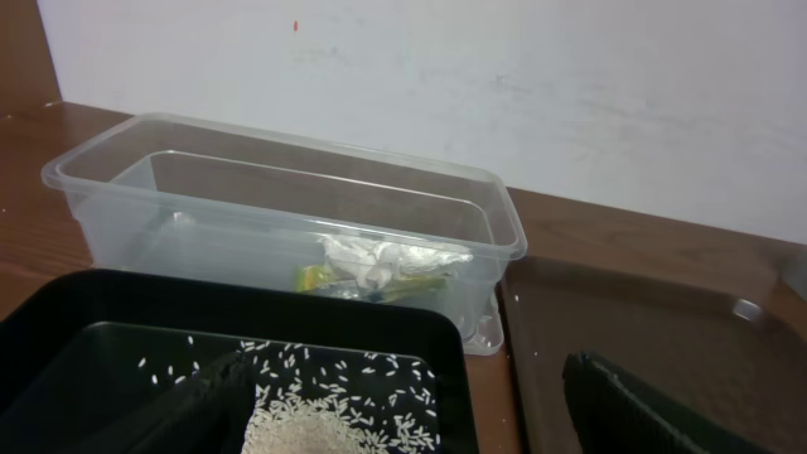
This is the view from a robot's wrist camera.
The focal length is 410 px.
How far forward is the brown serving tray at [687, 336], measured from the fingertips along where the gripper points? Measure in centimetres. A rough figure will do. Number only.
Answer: 23
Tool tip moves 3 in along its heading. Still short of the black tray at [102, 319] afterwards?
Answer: yes
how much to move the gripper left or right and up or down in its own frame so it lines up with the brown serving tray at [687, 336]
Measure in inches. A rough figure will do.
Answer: right 11 and down 8
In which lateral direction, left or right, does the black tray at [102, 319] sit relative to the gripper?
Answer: left
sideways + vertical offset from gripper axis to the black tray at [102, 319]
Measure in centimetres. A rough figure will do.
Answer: left 21 and down 11
